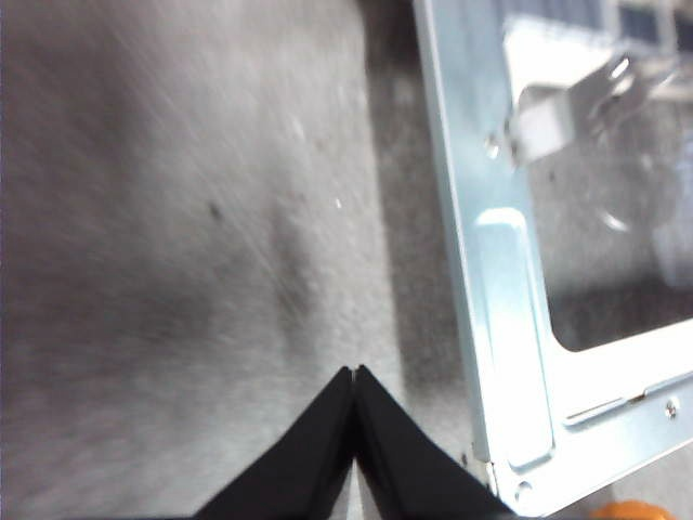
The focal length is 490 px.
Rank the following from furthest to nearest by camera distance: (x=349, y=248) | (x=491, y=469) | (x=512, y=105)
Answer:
(x=349, y=248), (x=512, y=105), (x=491, y=469)

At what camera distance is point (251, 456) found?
0.481 ft

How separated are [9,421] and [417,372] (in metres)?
0.122

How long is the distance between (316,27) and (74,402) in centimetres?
14.5

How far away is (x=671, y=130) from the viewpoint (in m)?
0.276

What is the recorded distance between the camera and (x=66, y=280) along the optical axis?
0.131 metres

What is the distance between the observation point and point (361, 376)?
11.3 centimetres

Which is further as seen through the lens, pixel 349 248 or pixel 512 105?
pixel 349 248

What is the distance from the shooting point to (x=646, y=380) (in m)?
0.163

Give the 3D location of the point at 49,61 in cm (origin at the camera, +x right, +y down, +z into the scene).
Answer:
(-8.6, -5.6, 13.8)

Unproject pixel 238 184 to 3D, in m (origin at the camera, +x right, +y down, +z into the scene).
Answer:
(-0.037, -0.024, 0.157)

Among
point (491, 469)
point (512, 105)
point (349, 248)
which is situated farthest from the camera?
point (349, 248)

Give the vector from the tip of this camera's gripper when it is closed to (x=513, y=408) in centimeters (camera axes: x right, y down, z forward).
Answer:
(4.2, 1.1, 1.1)

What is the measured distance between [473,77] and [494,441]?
0.102 m

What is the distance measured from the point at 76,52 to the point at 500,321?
0.143 metres

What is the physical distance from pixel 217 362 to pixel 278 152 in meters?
0.071

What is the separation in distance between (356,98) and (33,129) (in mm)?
104

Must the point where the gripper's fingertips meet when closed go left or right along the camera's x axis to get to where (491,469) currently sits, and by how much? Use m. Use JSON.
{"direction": "right", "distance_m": 0.035}

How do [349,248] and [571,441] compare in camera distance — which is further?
[349,248]

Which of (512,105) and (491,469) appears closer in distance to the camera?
(491,469)

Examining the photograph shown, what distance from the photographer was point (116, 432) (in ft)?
0.431

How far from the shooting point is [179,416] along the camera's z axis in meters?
0.139

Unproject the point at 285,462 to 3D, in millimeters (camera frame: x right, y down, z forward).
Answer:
(-11, 33, 80)

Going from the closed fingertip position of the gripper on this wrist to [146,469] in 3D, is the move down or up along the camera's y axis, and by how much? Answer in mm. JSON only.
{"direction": "down", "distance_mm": 27}

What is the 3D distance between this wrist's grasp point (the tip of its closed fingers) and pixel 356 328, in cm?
4.6

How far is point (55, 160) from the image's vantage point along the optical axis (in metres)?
0.135

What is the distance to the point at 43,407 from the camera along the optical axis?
12.5 centimetres
